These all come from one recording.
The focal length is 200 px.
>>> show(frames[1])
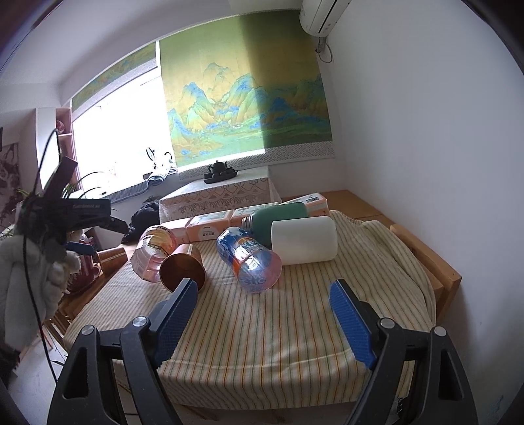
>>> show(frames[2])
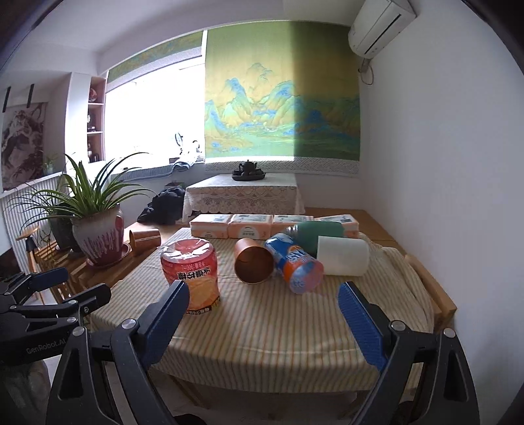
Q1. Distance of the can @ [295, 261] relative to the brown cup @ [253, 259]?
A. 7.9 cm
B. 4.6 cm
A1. A. 7.9 cm

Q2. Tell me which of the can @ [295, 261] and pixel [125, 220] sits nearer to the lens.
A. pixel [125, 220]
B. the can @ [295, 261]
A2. B. the can @ [295, 261]

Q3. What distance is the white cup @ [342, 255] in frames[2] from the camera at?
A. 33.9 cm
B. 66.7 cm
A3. A. 33.9 cm

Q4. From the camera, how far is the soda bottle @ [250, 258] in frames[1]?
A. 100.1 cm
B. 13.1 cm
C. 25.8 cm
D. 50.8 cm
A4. C. 25.8 cm

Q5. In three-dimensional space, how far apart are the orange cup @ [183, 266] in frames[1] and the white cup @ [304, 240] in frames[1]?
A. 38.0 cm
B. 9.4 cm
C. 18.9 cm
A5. C. 18.9 cm

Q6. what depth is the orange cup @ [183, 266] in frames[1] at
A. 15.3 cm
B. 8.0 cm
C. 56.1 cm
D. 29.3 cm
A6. D. 29.3 cm

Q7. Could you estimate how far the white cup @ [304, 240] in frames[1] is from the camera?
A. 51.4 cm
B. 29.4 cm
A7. B. 29.4 cm

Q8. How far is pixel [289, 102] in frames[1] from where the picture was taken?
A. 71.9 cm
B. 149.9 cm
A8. B. 149.9 cm

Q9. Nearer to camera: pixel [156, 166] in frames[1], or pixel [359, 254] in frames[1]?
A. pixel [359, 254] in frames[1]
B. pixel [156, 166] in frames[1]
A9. A. pixel [359, 254] in frames[1]

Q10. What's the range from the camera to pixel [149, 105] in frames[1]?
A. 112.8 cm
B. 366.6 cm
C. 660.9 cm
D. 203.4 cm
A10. D. 203.4 cm

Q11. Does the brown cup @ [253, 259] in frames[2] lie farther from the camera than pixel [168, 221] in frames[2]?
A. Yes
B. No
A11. B. No

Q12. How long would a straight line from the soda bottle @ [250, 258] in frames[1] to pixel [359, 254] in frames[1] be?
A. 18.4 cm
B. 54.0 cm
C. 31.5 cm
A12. A. 18.4 cm

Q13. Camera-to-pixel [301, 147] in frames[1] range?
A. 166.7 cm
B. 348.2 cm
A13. A. 166.7 cm

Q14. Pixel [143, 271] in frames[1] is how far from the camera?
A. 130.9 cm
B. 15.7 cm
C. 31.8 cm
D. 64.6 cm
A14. C. 31.8 cm

